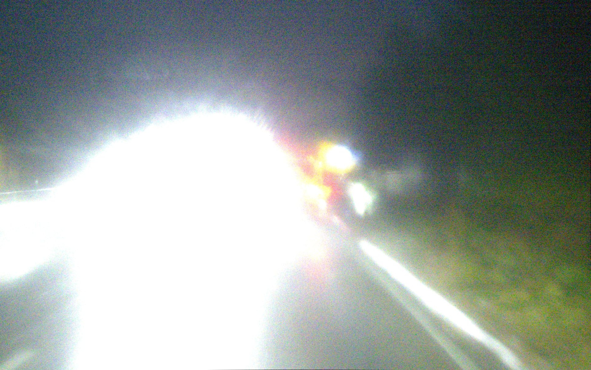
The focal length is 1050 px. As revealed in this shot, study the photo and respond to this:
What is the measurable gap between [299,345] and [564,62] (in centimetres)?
1173

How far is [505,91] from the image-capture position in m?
22.5

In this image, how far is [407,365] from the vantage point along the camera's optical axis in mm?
7907

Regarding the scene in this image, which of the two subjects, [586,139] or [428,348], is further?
[586,139]

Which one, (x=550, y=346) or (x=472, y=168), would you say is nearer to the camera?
(x=550, y=346)

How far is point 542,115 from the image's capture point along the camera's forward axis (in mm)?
20394

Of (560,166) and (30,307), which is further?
(560,166)

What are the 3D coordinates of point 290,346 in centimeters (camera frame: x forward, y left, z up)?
(852, 3, -132)

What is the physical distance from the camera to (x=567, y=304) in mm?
8768

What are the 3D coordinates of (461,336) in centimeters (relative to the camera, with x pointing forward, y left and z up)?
(920, -147, -135)

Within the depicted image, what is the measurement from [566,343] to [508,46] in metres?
13.6

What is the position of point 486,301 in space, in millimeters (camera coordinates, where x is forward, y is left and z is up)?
(9848, -1804, -1112)

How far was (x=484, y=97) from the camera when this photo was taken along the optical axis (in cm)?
2750

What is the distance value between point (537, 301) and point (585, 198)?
1032 cm

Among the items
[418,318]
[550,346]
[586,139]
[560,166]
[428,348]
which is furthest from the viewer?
[560,166]

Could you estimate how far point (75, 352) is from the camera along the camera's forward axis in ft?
27.6

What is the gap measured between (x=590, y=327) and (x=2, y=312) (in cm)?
626

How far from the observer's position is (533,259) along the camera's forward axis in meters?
12.8

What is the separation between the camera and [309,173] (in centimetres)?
2645

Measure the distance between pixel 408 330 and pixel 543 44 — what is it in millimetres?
10707

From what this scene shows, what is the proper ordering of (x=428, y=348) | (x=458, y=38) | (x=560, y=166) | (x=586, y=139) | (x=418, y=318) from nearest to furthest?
(x=428, y=348) → (x=418, y=318) → (x=586, y=139) → (x=560, y=166) → (x=458, y=38)

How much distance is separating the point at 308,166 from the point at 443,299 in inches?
581

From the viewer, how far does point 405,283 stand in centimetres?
1303
